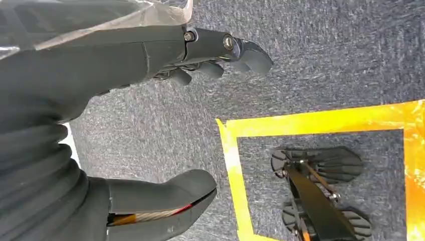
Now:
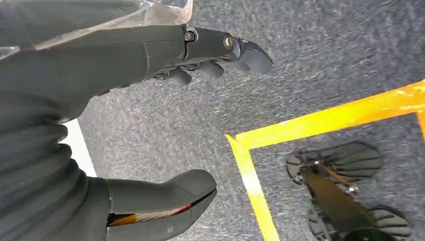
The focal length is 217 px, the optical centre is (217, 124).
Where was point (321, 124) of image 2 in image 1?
[312, 125]
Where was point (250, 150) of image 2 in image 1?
[238, 138]
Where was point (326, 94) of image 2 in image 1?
[323, 96]
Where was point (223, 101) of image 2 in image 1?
[218, 84]
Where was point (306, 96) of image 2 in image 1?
[303, 95]
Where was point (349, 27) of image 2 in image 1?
[360, 34]
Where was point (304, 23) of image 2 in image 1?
[317, 21]
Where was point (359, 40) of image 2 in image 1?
[367, 50]
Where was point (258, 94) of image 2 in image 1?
[256, 84]
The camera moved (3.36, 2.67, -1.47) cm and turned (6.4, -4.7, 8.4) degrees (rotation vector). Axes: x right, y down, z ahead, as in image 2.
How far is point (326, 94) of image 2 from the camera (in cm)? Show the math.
Match in image 1: (323, 96)
Lens distortion: small
Corrected for the turn = (323, 96) rotated by (-6.4, 4.7, -8.4) degrees = (341, 103)
Shift in x = 341 - 326 = 15 px
Pixels from centre = 341 - 217 = 124 px
Depth = (focal length * move right - pixels from centre * move ahead) / shift = (217 * 3.36 - 124 * (-1.47)) / 15 = (729.12 - (-182.28)) / 15 = 911.4 / 15 = 60.8 cm
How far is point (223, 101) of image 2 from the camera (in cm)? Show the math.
Match in image 1: (218, 84)
Lens distortion: small
Corrected for the turn = (218, 84) rotated by (-6.4, 4.7, -8.4) degrees = (232, 107)
Shift in x = 232 - 223 = 9 px, too small to triangulate
Depth by eye ~ 79.4 cm
